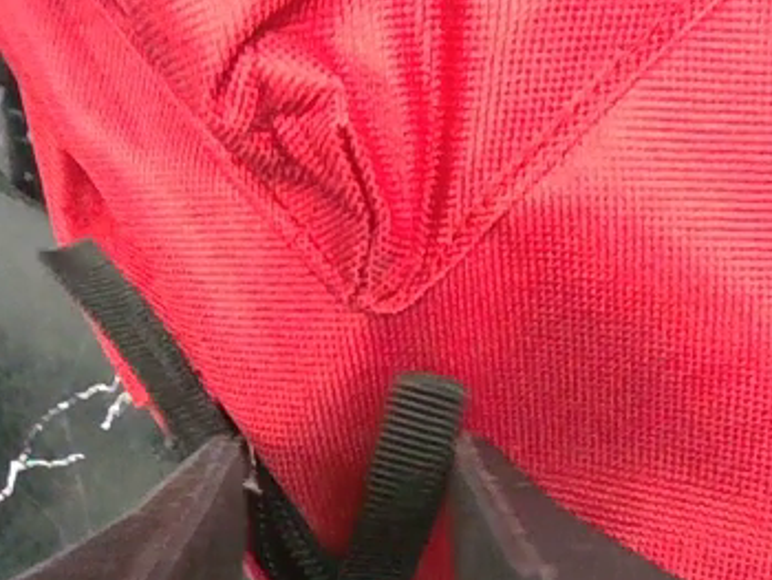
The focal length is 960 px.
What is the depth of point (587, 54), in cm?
12.1
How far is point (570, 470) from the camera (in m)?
0.138
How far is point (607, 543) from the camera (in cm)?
9.8
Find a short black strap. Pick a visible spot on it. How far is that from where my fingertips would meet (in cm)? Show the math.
Where the fingertips would meet: at (346, 455), depth: about 14.9 cm
Short black strap: at (395, 508), depth: about 14.0 cm
Forward = object depth - fingertip depth = 14.0 - 14.9 = -0.9 cm
Right of the fingertips: about 0.7 cm
Down from the fingertips: about 0.7 cm
Total distance = sqrt(forward^2 + right^2 + down^2) = sqrt((-0.9)^2 + 0.7^2 + 0.7^2) = 1.3 cm
